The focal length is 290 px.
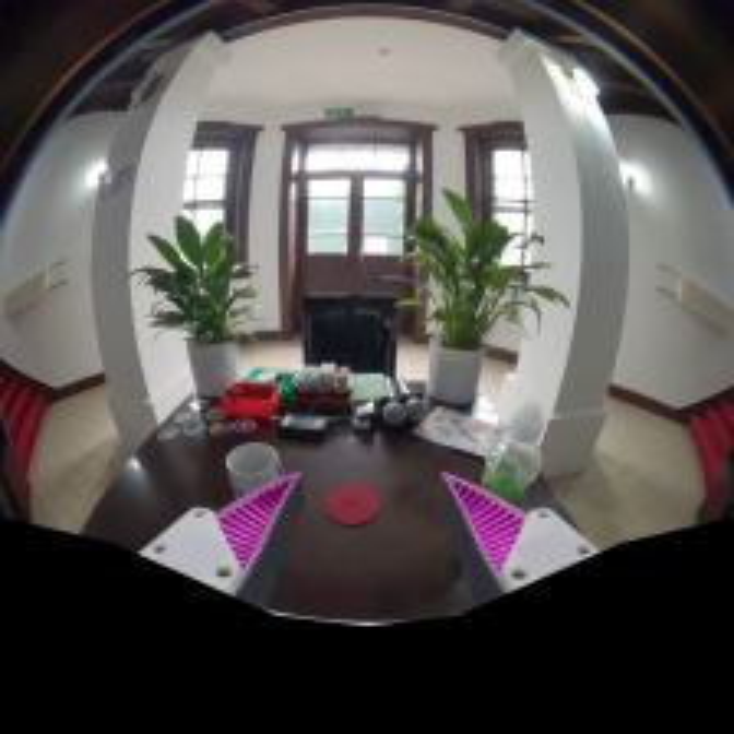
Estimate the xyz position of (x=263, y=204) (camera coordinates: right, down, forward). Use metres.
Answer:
(-1.301, -1.988, 2.967)

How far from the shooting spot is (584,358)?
3.488ft

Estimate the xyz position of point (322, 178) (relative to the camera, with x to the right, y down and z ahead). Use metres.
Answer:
(-0.601, -2.434, 3.119)

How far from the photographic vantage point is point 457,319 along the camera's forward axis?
716 mm

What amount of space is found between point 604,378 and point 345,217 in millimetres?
3431

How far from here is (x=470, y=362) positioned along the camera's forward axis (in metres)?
0.708

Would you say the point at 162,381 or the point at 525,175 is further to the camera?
the point at 525,175

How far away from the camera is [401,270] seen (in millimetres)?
3674

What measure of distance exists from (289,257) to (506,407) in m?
2.967

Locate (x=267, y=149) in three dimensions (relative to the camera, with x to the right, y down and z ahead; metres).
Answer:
(-1.286, -2.733, 2.647)

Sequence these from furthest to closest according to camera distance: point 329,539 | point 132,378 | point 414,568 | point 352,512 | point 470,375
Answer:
point 132,378 > point 470,375 > point 352,512 > point 329,539 > point 414,568

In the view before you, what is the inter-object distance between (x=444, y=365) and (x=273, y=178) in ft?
11.214

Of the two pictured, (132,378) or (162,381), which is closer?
(132,378)

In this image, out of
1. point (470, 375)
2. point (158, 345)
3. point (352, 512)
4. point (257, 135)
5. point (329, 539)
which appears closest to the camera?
point (329, 539)

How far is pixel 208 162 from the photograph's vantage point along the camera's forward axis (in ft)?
8.096

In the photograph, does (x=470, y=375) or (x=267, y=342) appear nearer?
(x=470, y=375)

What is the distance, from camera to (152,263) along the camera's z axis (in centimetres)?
107.4

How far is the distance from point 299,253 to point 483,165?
2.692 m

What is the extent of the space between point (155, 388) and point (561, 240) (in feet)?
7.115

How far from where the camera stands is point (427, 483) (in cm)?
48.0

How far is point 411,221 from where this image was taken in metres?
3.367

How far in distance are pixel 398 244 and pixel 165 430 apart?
141.21 inches

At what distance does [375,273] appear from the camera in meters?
3.705
